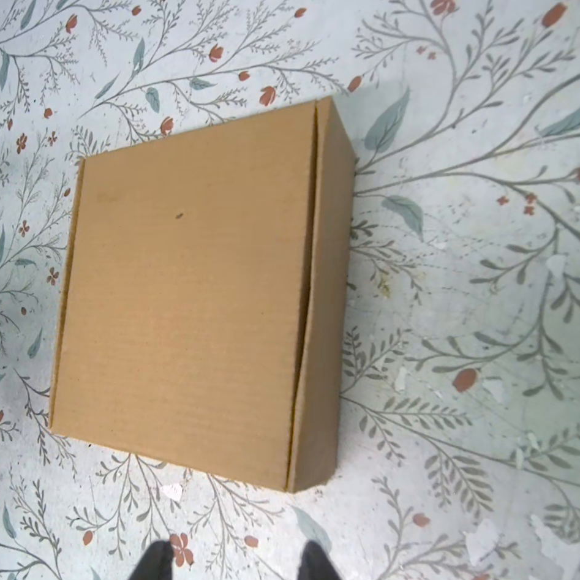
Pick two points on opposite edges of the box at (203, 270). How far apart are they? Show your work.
Real size ≈ 14.8 cm
Edges: (191, 466), (212, 126)
Size in pixels = √((212 − 191)² + (466 − 126)²) = 341 px
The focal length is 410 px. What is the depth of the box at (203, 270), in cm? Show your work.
Depth = focal length × real size / size in pixels = 410 × 14.8 / 341 = 17.8 cm
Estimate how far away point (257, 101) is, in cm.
25.2
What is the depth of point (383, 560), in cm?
18.8
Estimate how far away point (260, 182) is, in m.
0.181
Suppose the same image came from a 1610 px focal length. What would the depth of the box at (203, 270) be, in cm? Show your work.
Depth = focal length × real size / size in pixels = 1610 × 14.8 / 341 = 69.9 cm
